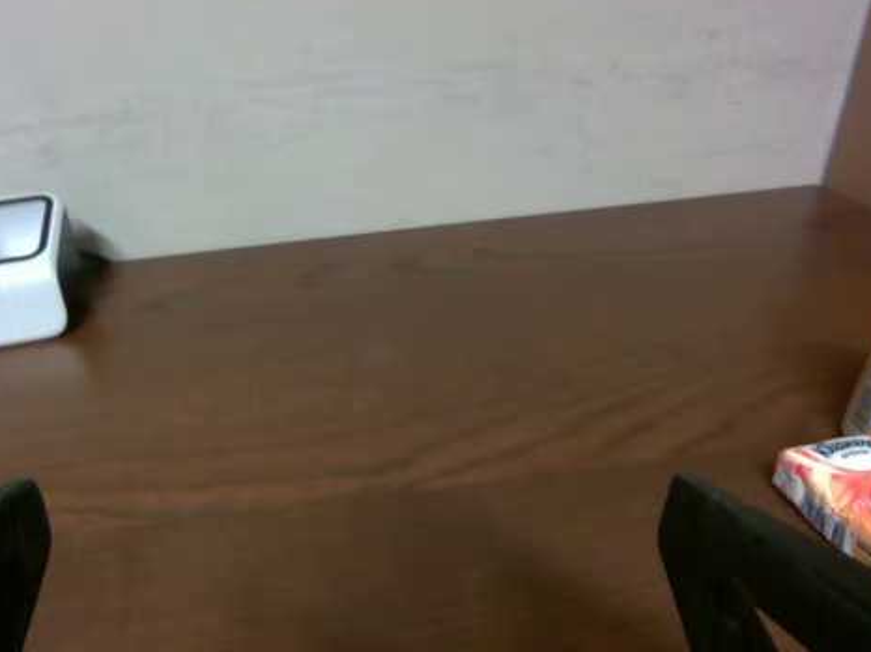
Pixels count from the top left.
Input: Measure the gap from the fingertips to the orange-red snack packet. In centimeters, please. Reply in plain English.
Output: From the fingertips, the distance to the orange-red snack packet comes to 29.0cm.
